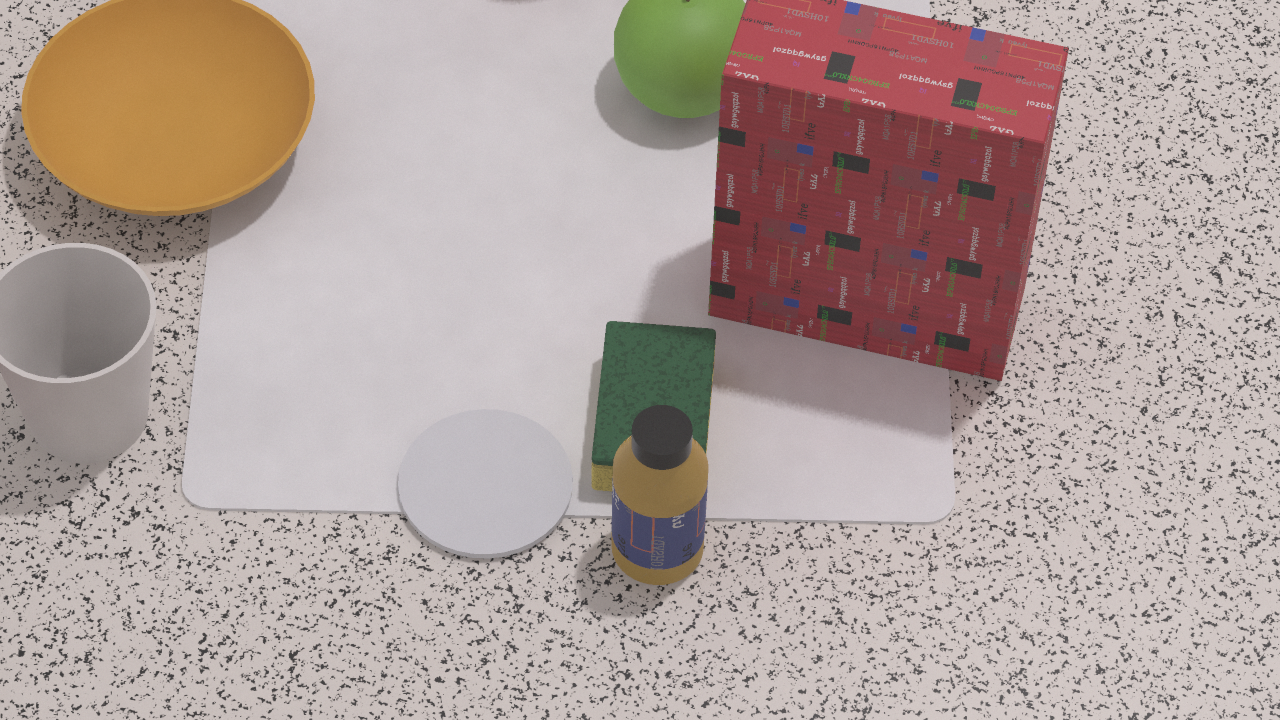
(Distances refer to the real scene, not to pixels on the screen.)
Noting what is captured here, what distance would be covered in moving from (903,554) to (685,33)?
0.320 m

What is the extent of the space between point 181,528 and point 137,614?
55 mm

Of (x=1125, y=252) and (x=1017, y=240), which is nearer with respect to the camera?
(x=1017, y=240)

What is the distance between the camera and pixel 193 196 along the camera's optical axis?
183.8 cm

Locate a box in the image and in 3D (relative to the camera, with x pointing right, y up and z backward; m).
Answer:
[881,179], at (0.121, 0.091, -1.673)

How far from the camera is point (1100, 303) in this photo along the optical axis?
1.816 metres

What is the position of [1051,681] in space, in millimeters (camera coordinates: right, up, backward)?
(207, -162, -1675)

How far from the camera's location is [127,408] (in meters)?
1.711

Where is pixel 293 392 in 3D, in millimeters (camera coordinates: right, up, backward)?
(-184, -17, -1769)

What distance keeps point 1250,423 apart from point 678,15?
382mm

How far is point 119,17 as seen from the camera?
6.179ft

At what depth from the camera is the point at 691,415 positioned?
1727mm

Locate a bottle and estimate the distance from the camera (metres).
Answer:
[659, 498], 1.641 metres

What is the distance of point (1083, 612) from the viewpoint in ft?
5.575

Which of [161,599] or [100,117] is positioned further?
[100,117]

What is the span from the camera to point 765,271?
1758 mm

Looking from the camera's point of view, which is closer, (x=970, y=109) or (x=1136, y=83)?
(x=970, y=109)

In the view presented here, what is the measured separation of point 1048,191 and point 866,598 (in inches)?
11.47

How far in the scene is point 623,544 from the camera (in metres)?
1.685
